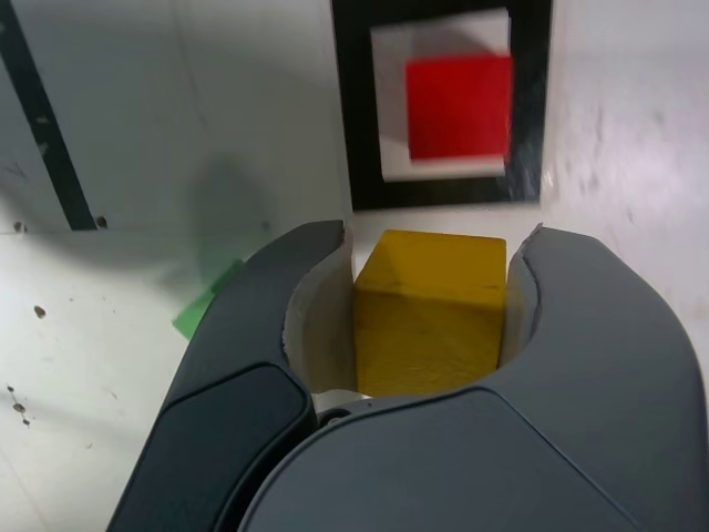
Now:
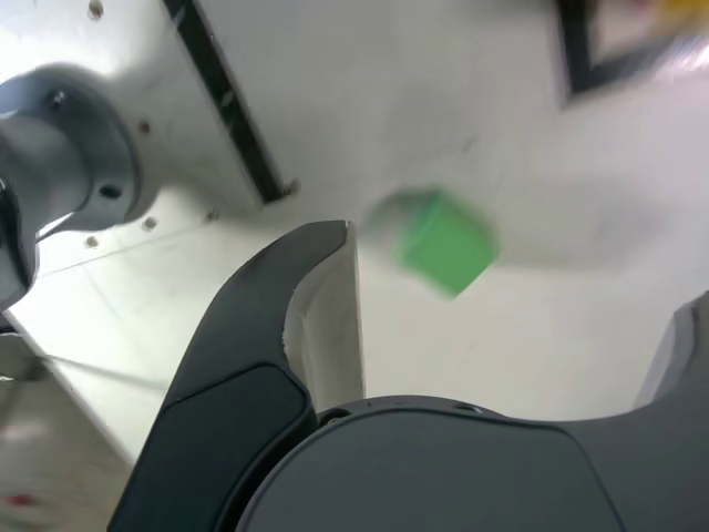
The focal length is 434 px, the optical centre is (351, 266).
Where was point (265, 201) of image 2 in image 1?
[73, 228]
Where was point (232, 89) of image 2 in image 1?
[47, 112]
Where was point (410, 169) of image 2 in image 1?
[211, 234]
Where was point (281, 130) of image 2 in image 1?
[94, 165]
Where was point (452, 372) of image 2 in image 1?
hidden
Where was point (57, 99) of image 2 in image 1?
out of view
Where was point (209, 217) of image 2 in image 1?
[18, 227]
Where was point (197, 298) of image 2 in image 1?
[0, 302]
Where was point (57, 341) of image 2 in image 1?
out of view
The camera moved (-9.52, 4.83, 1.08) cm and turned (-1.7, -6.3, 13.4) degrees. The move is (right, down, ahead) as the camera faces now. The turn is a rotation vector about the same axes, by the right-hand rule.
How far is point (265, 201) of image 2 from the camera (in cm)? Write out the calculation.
Same point in image 1: (73, 228)
Lens distortion: small
With the camera's turn undone = (73, 228) rotated by (1.7, 6.3, -13.4) degrees = (133, 274)
Shift in x = 133 − 265 = -132 px
Pixels from centre = 133 − 351 = -218 px
Depth = (focal length × move right − pixels from centre × move ahead) ÷ shift = (434 × (-9.52) − (-218) × 1.08) ÷ (-132) = (-4131.68 − (-235.44)) ÷ (-132) = -3896.24 ÷ (-132) = 29.5 cm
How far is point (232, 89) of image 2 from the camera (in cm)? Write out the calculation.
Same point in image 1: (47, 112)
Lens distortion: small
With the camera's turn undone = (47, 112) rotated by (1.7, 6.3, -13.4) degrees = (85, 174)
Shift in x = 85 − 232 = -147 px
Pixels from centre = 85 − 351 = -266 px
Depth = (focal length × move right − pixels from centre × move ahead) ÷ shift = (434 × (-9.52) − (-266) × 1.08) ÷ (-147) = (-4131.68 − (-287.28)) ÷ (-147) = -3844.4 ÷ (-147) = 26.2 cm
